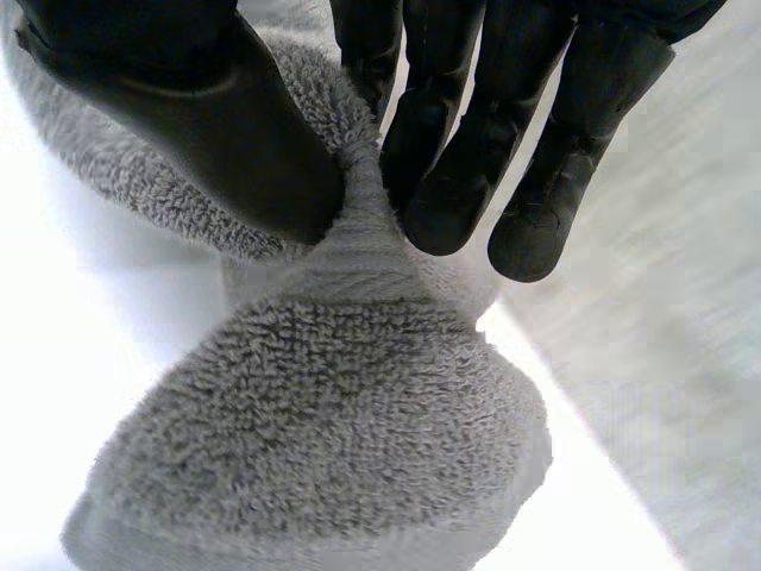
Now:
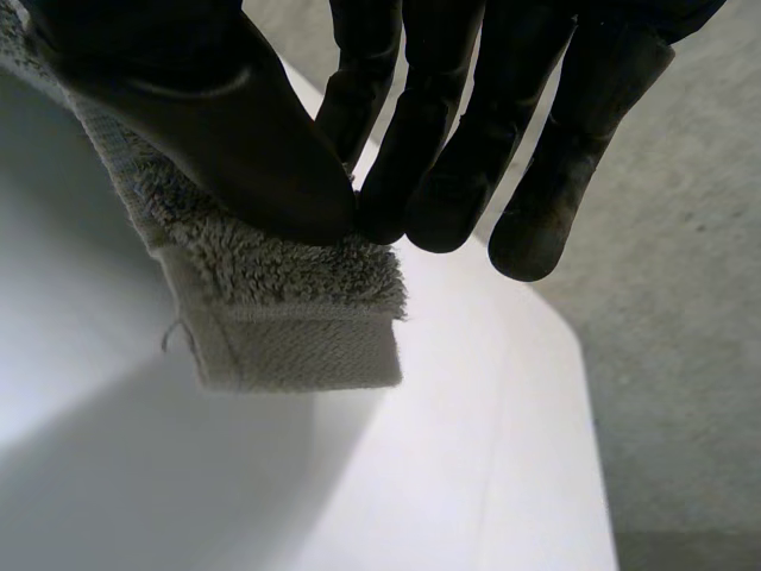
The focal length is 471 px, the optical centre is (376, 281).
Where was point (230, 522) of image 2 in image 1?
out of view
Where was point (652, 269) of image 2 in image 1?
out of view
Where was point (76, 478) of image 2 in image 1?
out of view
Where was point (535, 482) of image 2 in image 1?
out of view
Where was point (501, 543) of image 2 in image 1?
out of view
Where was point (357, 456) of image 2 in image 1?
out of view
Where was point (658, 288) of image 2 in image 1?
out of view
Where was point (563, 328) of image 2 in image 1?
out of view
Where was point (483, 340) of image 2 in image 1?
out of view
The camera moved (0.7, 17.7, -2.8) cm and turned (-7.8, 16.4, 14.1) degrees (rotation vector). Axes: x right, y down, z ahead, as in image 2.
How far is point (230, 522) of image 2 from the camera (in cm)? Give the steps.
In image 1: out of view, so can't triangulate
Estimated depth ≈ 18.3 cm
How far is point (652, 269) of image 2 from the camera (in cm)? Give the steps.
In image 1: out of view, so can't triangulate
Estimated depth ≈ 63.2 cm
